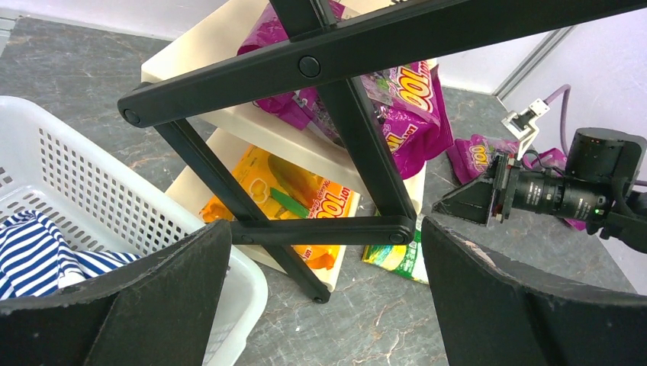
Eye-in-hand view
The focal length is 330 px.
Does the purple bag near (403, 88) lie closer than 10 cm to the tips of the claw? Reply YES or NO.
NO
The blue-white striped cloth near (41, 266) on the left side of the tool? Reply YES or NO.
YES
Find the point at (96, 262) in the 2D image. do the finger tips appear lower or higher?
Higher
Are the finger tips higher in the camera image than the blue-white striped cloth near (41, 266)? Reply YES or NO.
YES
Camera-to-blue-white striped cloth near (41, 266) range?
Roughly 30.0 cm
